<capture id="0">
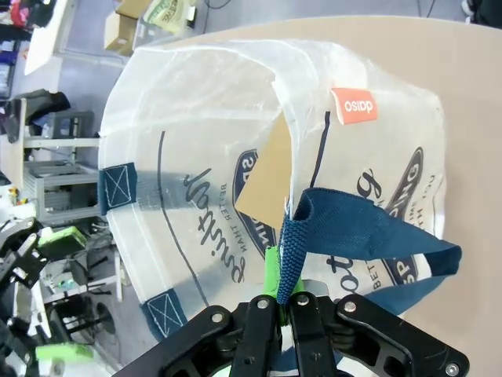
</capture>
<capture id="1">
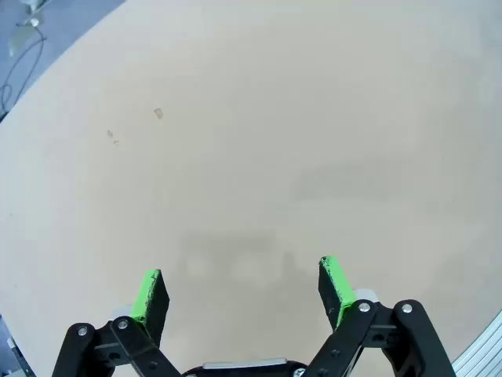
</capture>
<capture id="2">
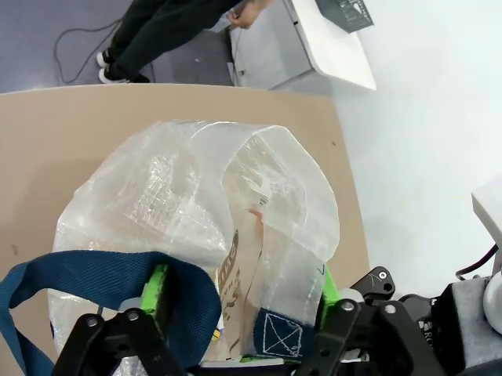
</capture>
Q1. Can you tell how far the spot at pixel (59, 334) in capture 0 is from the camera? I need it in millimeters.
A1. I'd say 2000 millimeters.

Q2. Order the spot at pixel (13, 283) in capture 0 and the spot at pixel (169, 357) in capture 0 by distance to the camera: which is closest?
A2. The spot at pixel (169, 357) in capture 0, I think.

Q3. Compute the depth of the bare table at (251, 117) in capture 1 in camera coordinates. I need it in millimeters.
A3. Roughly 260 millimeters from the viewpoint.

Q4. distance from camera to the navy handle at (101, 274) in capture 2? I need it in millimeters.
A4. Roughly 124 millimeters.

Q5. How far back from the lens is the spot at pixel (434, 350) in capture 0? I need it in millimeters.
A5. About 68 millimeters.

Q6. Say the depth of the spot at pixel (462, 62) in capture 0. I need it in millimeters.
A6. 279 millimeters or so.

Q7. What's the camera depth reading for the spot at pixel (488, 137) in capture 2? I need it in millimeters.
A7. Roughly 871 millimeters.

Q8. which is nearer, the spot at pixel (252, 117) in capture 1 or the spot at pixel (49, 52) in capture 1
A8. the spot at pixel (252, 117) in capture 1

